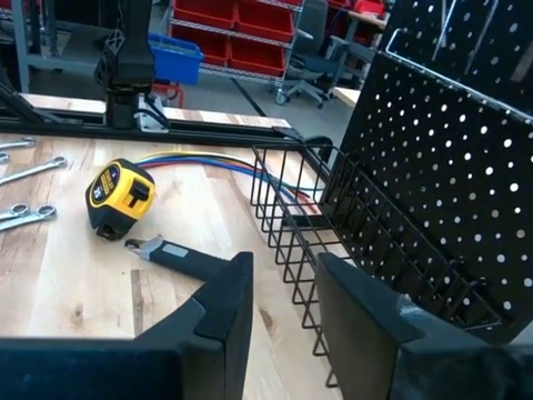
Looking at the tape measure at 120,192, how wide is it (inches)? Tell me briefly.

About 3.4 inches across.

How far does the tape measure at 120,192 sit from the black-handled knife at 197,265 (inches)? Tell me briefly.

Somewhere around 4.7 inches.

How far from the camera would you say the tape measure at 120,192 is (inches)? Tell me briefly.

16.1 inches, roughly.

